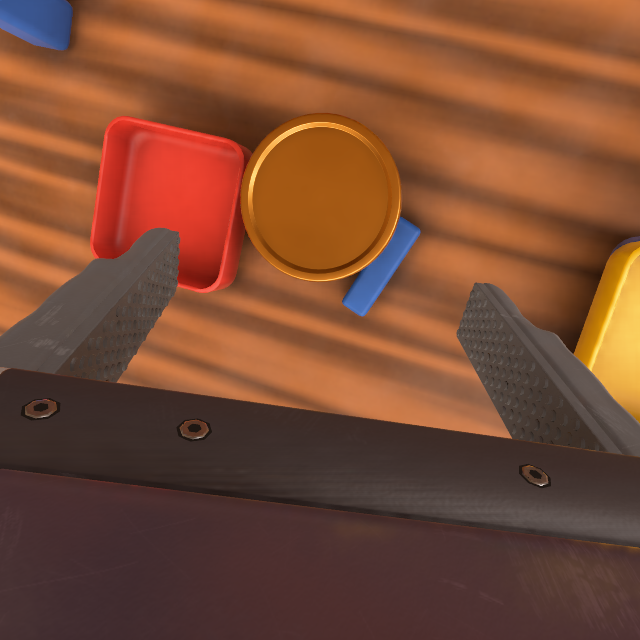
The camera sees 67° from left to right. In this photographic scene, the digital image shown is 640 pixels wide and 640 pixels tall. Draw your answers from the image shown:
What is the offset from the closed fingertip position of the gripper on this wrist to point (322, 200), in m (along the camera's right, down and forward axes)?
(-0.001, -0.053, 0.081)

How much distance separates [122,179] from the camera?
0.338 meters

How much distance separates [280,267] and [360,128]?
86 mm

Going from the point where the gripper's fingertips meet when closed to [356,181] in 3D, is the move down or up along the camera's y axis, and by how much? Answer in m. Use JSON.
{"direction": "up", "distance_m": 0.061}

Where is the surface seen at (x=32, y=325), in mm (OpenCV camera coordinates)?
(-61, 1, 103)

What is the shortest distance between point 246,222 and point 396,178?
0.087 metres

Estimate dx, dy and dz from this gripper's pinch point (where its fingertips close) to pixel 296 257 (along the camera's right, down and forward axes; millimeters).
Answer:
(-15, -22, 89)

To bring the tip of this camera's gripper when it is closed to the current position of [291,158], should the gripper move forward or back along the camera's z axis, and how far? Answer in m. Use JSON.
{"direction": "forward", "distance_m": 0.080}

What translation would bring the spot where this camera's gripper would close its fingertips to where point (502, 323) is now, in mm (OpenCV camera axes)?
(57, 14, -29)

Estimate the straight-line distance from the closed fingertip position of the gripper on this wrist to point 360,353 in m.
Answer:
0.151

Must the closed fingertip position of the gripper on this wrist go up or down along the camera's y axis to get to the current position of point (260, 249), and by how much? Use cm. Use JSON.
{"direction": "up", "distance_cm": 2.7}

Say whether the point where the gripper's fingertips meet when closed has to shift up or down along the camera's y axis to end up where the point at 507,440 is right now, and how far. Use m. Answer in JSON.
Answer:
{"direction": "down", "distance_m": 0.033}

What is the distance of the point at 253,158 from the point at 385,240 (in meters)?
0.086

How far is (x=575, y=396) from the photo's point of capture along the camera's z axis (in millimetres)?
119

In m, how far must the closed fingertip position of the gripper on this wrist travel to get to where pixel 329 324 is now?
0.147

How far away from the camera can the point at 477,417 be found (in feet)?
1.051

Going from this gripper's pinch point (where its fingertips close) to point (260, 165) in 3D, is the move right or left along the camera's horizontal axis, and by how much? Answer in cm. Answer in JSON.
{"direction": "left", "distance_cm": 3.5}

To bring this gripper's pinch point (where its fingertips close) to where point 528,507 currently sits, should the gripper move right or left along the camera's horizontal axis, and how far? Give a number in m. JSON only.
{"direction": "right", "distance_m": 0.026}

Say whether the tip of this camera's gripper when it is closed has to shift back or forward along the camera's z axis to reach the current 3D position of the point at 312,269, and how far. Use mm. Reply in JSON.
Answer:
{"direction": "forward", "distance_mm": 88}

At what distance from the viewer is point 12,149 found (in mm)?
362
